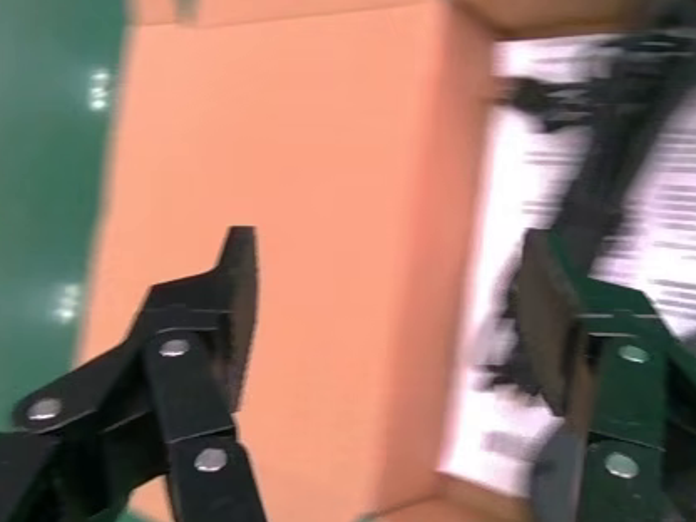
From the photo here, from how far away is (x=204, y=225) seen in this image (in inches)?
17.69

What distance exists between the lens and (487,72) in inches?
13.03

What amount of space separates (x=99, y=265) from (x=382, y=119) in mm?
268

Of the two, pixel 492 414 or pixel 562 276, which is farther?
pixel 492 414

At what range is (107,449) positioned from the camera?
0.369ft

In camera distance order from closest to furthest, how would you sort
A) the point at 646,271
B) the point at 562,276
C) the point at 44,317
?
the point at 562,276 → the point at 646,271 → the point at 44,317

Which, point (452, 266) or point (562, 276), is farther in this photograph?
point (452, 266)

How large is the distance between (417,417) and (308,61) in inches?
7.99

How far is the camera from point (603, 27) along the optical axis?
0.974ft

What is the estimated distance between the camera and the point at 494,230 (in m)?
0.329

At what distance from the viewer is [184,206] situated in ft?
1.526

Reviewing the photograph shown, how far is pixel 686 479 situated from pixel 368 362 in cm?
24.7

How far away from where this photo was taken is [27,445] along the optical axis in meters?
0.101

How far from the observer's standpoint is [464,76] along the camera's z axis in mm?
324

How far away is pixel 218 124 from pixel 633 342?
366 mm

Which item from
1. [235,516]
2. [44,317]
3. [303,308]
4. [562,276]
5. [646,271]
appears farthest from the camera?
[44,317]

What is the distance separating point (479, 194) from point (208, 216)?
0.185 metres

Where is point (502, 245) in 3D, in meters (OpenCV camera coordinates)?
(0.069, -0.007, 0.326)

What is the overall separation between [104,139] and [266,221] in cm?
20.5

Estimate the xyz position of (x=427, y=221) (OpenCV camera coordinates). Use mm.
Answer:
(35, -18, 323)

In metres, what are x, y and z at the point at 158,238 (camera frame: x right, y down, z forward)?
(-0.126, -0.015, 0.483)

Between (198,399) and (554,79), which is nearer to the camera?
(198,399)

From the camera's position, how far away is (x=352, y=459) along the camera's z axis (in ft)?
1.202
